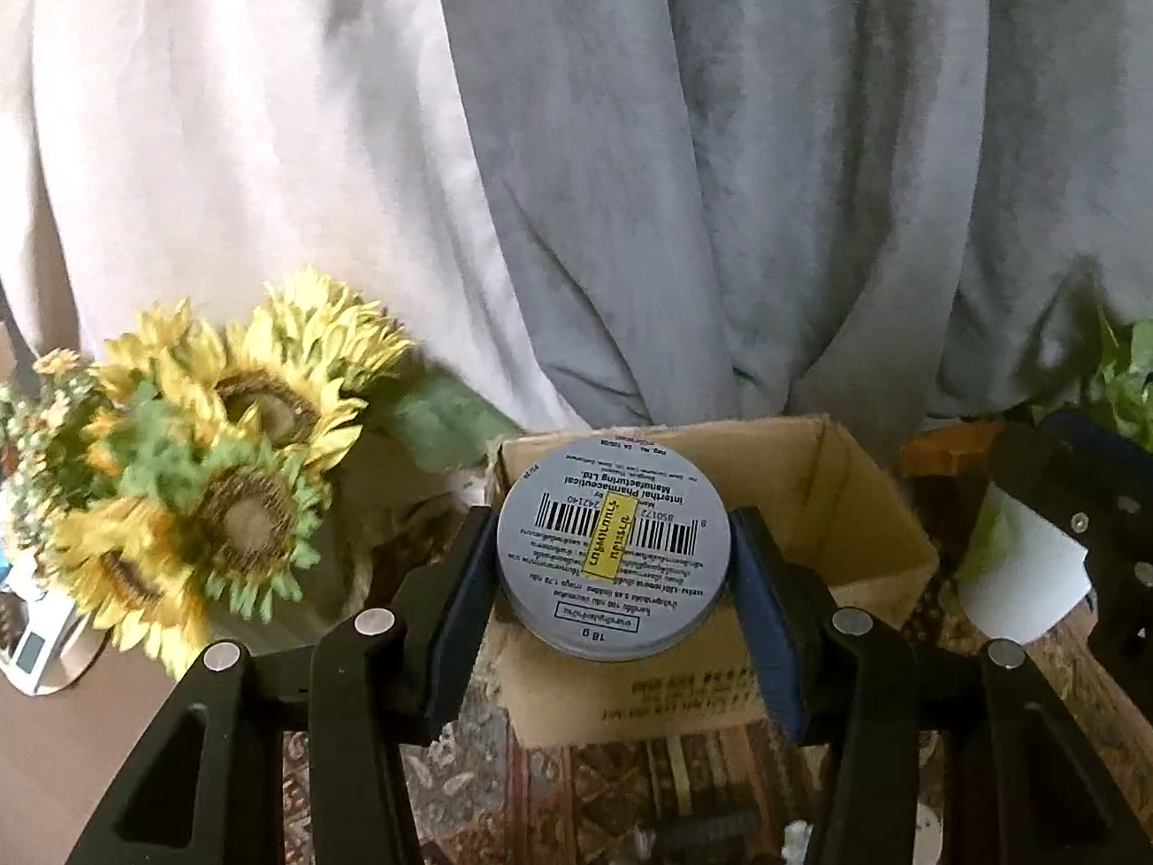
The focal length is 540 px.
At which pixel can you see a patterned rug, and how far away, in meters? (x=690, y=780), 0.262 m
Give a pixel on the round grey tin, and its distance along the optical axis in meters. (x=613, y=546), 0.096 m
